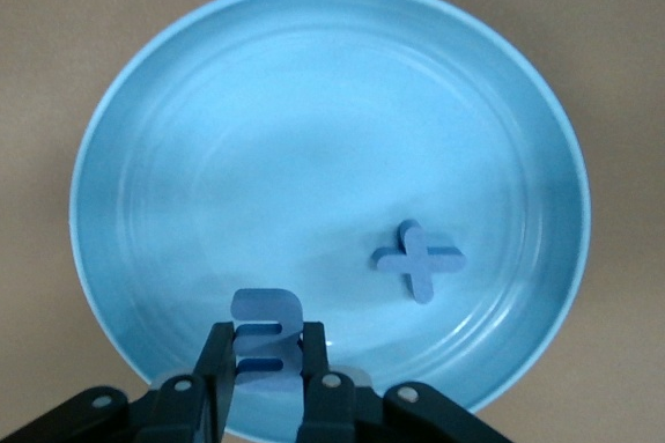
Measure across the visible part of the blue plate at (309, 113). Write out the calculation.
Real size ≈ 18.7 cm
Opposite edges: (76, 163), (588, 210)
Size in the image = √((588 - 76)² + (210 - 163)²) = 514 px
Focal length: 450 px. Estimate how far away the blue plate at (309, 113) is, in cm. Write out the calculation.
Distance from the camera = focal length · real size / size in the image = 450 · 18.7 / 514 = 16.4 cm
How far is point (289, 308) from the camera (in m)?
0.145
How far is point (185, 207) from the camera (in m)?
0.190
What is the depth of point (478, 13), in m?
0.167
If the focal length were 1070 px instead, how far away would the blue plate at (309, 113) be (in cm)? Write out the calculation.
Distance from the camera = focal length · real size / size in the image = 1070 · 18.7 / 514 = 38.9 cm
